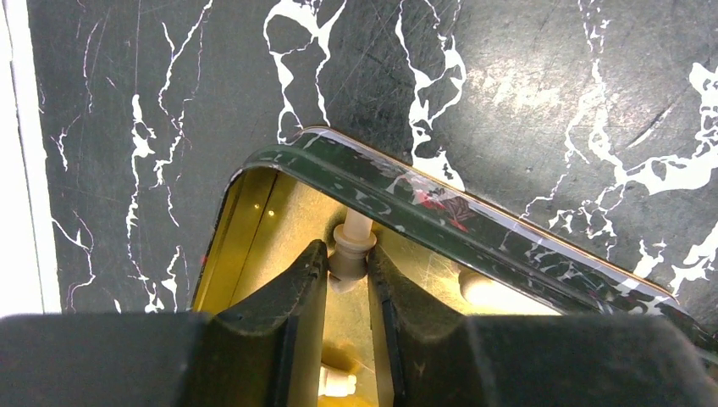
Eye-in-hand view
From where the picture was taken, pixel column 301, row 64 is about 13.5cm away.
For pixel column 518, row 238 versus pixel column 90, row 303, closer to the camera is pixel column 518, row 238.
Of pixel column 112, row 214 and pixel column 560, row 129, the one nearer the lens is pixel column 560, row 129.
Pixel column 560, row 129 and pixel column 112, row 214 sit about 19.6cm from each other.
